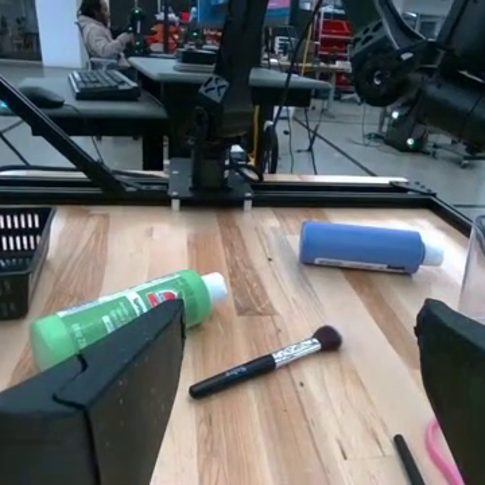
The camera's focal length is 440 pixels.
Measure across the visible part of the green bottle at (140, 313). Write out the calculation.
True size ≈ 16.4 cm
Endpoints: (32, 350), (225, 285)
Size in the image = sqrt((225 - 32)^2 + (350 - 285)^2) = 204 px
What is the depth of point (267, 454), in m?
0.276
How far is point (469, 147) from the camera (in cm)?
39.7
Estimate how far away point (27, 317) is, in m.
0.386
